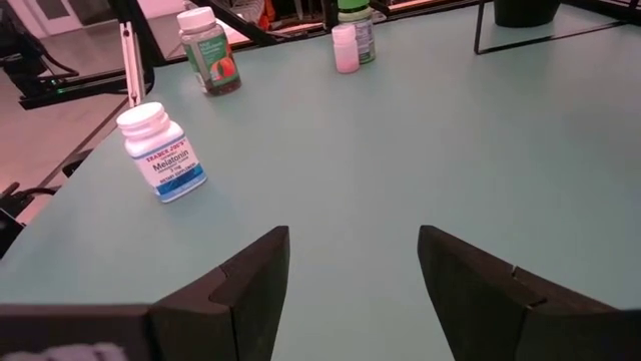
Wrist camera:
Query: What width must the gripper clear to close on the small white bottle near <158, 148>?
Result: Around 4.8cm, I'd say.
Query: What is the depth value of the small white bottle near <158, 148>?
Result: Around 28.1cm.
